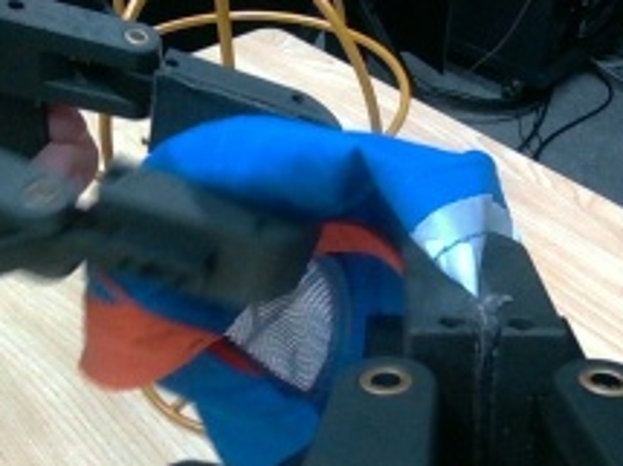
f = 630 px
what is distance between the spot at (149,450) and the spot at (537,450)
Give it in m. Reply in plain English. As the crow flies, the spot at (149,450) to the spot at (537,450) is 0.328 m.
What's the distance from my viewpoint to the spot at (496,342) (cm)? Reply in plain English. From the lens, the spot at (496,342) is about 7.7 cm away.
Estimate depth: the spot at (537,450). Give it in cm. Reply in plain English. The distance from the camera to the spot at (537,450) is 7.5 cm.
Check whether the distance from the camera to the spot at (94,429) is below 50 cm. yes
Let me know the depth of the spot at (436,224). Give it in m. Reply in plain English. Relative to the camera, the spot at (436,224) sits at a depth of 0.102 m.
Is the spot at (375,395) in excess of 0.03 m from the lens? yes
